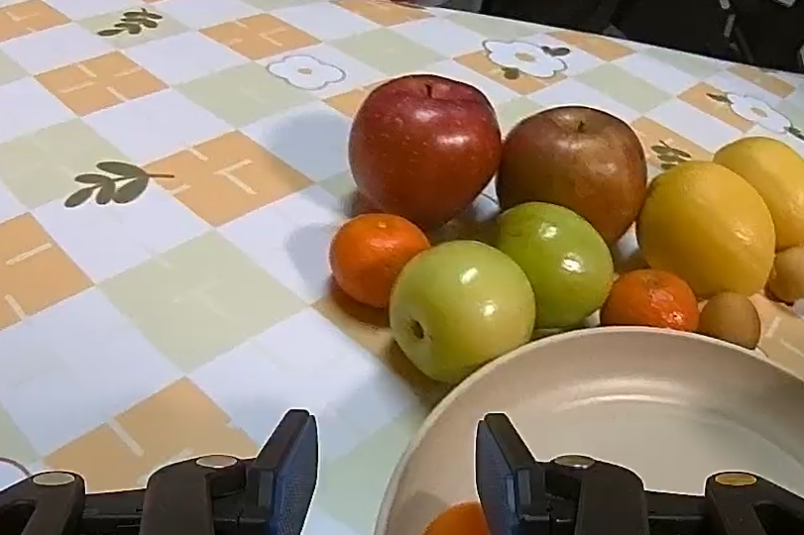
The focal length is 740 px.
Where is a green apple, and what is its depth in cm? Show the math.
Location: (458, 302)
Opposite edges: (397, 341), (520, 270)
Apparent span = √((520 − 397)² + (341 − 270)²) = 142 px
Real span ≈ 4.6 cm
Distance = focal length × real span ÷ apparent span = 740 × 4.6 ÷ 142 = 24.0 cm
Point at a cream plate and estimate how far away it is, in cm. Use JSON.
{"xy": [667, 405], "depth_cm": 24.8}
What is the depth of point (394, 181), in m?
0.283
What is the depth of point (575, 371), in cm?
24.0
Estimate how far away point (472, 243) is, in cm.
24.3
